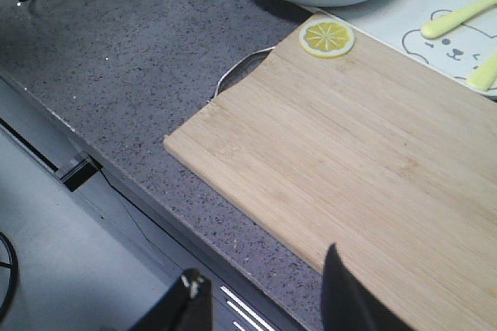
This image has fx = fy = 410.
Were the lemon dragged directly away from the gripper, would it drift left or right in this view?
right
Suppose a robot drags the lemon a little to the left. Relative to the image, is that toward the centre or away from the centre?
toward the centre
